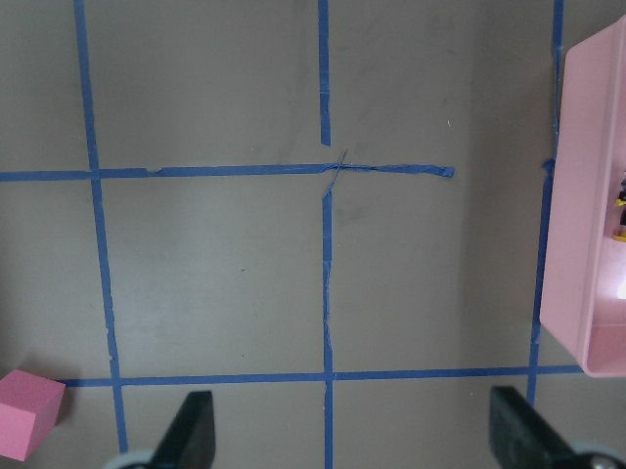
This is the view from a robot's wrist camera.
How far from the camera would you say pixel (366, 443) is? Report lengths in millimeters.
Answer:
533 millimeters or so.
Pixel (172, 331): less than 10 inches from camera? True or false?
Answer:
False
